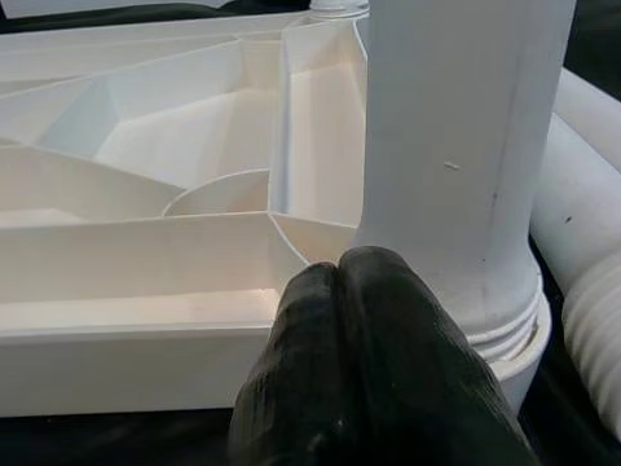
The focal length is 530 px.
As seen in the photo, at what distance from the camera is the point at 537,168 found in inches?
4.24

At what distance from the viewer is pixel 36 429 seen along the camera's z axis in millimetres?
149

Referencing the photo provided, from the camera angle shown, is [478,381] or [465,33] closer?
[478,381]

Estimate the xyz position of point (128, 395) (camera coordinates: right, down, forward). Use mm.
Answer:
(-51, 46, 147)

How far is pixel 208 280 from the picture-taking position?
0.508 ft

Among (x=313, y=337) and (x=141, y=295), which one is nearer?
(x=313, y=337)

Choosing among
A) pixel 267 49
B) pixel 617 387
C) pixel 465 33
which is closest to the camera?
pixel 465 33

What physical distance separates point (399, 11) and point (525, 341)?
86mm

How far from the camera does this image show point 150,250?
15.2cm

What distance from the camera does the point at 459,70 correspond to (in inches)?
3.73

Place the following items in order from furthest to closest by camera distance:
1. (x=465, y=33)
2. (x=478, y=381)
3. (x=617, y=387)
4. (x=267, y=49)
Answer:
(x=267, y=49) → (x=617, y=387) → (x=465, y=33) → (x=478, y=381)

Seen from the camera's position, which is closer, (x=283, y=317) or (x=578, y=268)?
(x=283, y=317)

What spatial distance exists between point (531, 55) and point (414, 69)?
20 mm

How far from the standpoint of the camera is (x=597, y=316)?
0.143 meters

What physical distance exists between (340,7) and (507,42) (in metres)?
0.331

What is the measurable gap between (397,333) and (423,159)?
5.0cm

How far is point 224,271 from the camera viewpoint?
0.507 ft

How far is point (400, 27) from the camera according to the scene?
94 mm

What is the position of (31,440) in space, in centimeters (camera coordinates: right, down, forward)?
(-7.8, 5.8, 14.6)

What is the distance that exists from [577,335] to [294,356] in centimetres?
11.4

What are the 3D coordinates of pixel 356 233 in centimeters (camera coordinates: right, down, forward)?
(1.1, 0.0, 13.2)

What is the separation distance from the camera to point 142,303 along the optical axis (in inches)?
6.00
